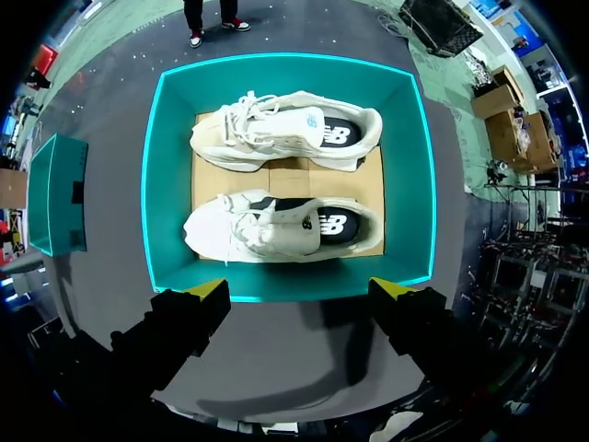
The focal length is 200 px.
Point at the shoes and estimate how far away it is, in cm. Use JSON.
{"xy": [276, 225], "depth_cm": 23.6}
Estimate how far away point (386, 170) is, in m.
0.33
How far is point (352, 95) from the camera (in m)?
0.28
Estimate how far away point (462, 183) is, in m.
0.37
